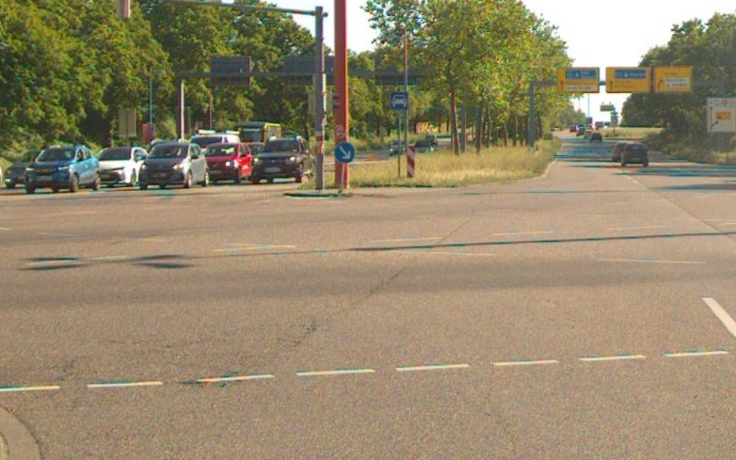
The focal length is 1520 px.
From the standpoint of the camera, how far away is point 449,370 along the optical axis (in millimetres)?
10629

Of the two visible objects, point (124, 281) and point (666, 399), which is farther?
point (124, 281)

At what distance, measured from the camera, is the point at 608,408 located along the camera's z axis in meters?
9.07

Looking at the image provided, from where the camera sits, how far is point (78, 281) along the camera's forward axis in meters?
17.3

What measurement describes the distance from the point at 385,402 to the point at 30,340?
13.5ft

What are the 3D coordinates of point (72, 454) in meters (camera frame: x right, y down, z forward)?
(-1.43, 1.05, 7.81)

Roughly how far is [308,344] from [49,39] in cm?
6898

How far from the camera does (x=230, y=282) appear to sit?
17.1 m

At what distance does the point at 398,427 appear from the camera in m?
8.66

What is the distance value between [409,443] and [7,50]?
7244 centimetres

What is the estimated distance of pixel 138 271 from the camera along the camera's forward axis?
61.0ft

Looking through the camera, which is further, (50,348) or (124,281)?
(124,281)

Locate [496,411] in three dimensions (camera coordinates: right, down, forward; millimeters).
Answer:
(763, 1028, 9058)

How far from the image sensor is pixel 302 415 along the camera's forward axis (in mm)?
9074

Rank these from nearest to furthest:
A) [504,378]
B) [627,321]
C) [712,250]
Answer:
[504,378] → [627,321] → [712,250]

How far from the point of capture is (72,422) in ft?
29.7

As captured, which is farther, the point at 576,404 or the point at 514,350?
the point at 514,350

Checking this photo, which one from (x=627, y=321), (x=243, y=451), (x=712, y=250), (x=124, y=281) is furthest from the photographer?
(x=712, y=250)

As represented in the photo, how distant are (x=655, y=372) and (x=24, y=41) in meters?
71.9

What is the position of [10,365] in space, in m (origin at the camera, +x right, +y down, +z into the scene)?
(-2.52, 0.91, 11.38)

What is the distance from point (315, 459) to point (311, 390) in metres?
2.18

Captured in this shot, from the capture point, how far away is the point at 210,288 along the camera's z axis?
1644 centimetres

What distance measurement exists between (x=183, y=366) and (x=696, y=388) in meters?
3.64
